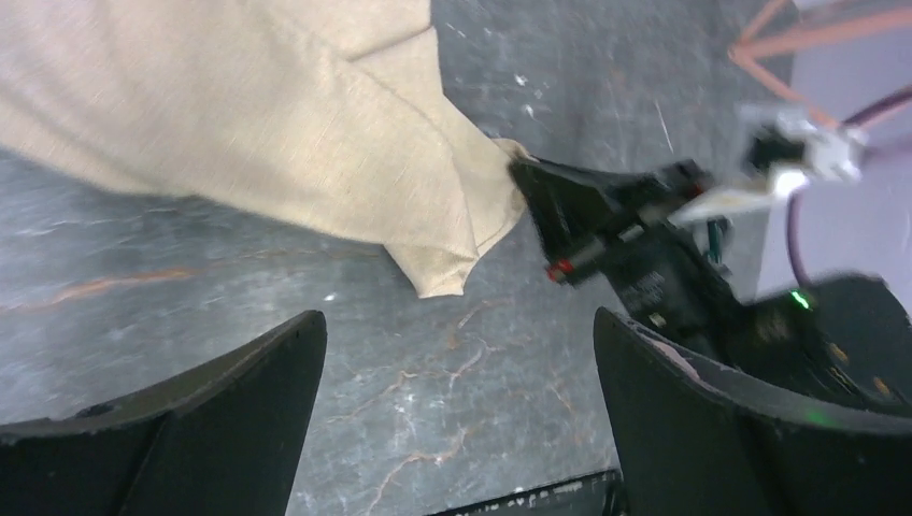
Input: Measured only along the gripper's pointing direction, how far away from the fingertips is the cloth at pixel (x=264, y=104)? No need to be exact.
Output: ~132 mm.
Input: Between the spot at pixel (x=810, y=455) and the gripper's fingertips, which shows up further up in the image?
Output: The gripper's fingertips.
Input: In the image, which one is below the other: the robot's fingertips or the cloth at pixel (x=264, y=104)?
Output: The robot's fingertips.
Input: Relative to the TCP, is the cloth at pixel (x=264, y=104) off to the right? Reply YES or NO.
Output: NO.
